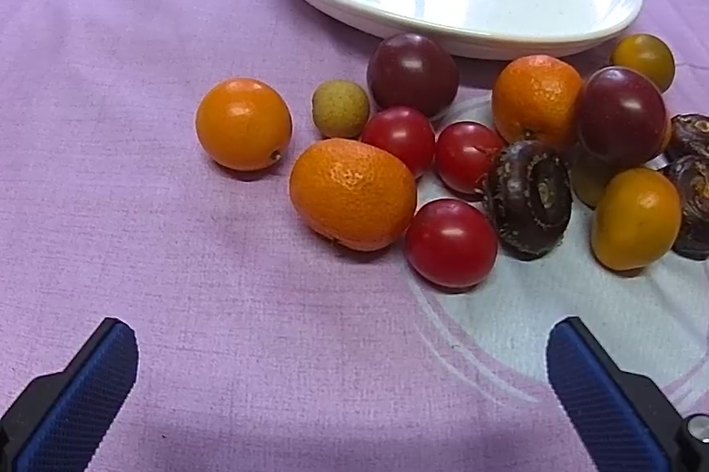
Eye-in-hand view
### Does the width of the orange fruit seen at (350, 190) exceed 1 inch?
yep

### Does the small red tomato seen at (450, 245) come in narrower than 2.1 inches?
yep

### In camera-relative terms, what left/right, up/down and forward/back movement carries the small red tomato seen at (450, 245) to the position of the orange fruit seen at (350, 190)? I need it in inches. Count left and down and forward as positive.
[1.3, -0.7, 0.0]

